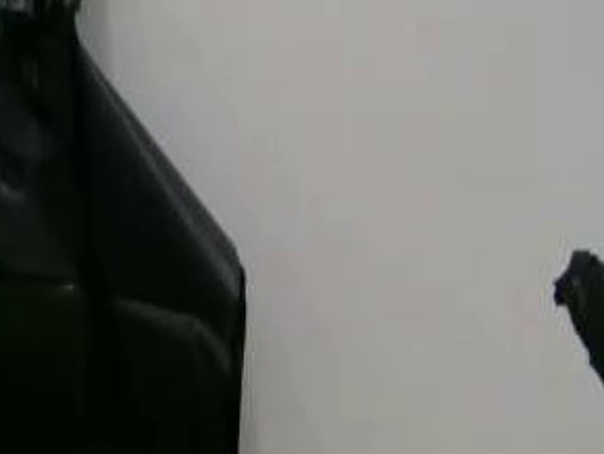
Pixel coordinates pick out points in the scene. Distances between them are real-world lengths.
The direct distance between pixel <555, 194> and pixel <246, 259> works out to 7.7 inches.
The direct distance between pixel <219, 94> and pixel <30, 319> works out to 6.4 inches.
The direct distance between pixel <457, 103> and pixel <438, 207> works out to 2.0 inches.
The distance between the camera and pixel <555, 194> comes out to 17.9 inches.
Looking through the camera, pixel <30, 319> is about 16.0 inches away.
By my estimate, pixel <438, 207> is 17.6 inches from the camera.
